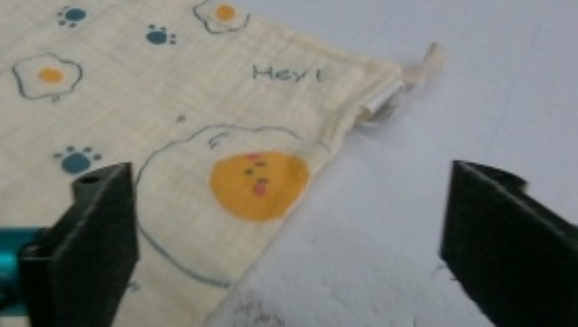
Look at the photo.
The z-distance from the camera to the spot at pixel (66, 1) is 23.2 centimetres.
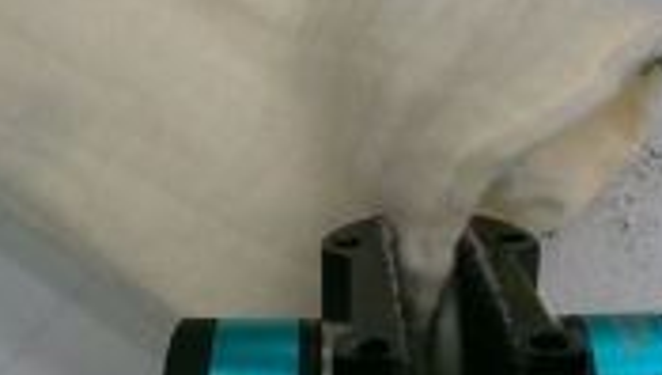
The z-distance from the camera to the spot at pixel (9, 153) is 12.2 centimetres.
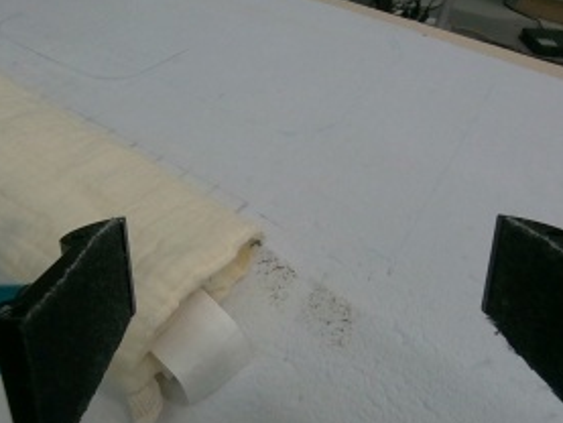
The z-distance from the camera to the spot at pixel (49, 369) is 6.5 centimetres.
